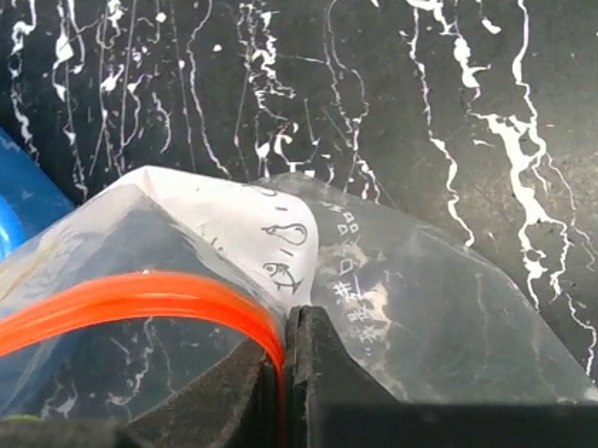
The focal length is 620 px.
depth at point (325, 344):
11.8 centimetres
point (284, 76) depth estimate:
37.5 centimetres
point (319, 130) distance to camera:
36.5 centimetres
